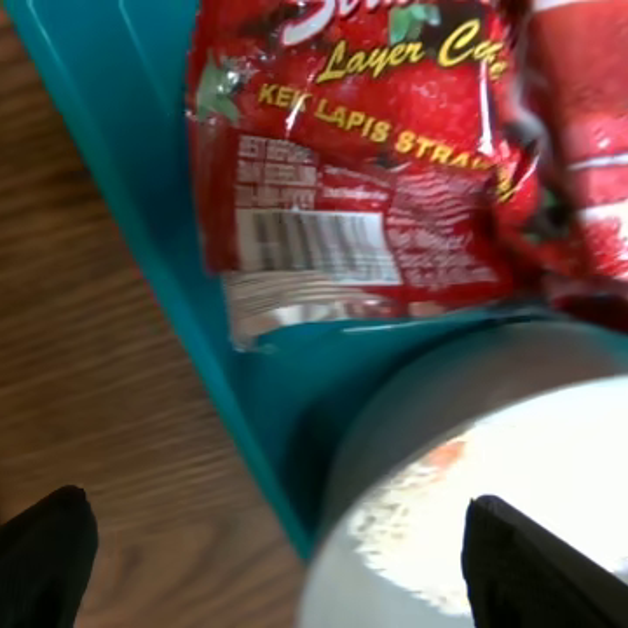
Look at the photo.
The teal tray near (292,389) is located five centimetres from the end effector's fingertips.
